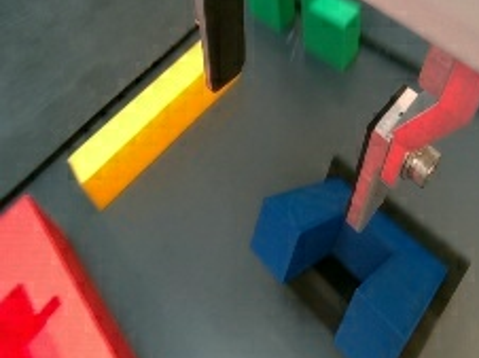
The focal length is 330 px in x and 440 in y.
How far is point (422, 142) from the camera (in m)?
0.09
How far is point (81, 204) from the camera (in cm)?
35.6
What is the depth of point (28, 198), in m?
0.29
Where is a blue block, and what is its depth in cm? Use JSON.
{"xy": [295, 229], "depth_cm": 19.7}
